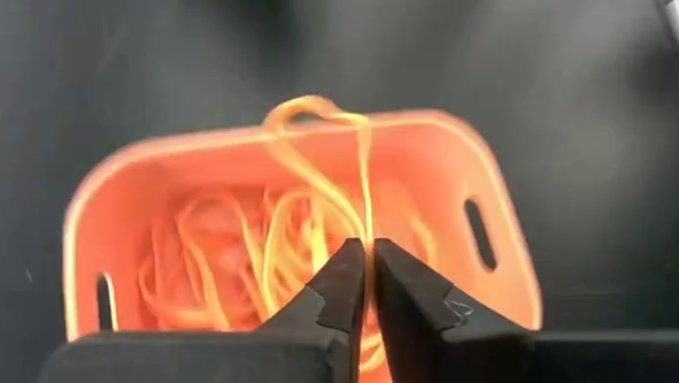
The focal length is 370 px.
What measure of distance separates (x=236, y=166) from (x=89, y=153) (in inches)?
3.08

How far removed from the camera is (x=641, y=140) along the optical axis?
0.881ft

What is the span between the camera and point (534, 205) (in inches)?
8.86

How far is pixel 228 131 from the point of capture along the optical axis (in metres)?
0.184

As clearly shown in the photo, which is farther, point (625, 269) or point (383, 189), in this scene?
point (625, 269)

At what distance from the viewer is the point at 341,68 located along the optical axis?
0.700ft

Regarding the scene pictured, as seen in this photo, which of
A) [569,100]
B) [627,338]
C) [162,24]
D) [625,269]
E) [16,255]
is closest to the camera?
[627,338]

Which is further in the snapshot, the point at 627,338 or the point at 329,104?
the point at 329,104

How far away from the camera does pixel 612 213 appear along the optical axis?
0.791 feet

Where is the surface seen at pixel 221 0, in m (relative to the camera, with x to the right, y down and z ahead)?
(-0.066, -0.106, 0.204)

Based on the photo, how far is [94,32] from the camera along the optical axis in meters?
0.179

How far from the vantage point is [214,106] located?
0.186 metres

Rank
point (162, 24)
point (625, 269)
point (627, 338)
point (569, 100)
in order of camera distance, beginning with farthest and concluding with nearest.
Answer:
point (569, 100)
point (625, 269)
point (162, 24)
point (627, 338)

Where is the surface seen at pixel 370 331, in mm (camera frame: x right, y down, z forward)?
(12, 55, 146)

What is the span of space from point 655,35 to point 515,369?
0.396 m

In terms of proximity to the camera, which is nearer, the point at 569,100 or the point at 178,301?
the point at 178,301

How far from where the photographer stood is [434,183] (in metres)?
0.172

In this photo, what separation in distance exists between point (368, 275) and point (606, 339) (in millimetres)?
59

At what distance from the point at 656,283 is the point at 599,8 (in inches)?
8.46

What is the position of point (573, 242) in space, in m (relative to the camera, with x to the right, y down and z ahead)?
(0.142, 0.031, 0.226)

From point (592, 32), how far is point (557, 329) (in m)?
0.228

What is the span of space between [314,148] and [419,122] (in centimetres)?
4.2

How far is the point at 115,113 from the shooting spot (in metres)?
0.172
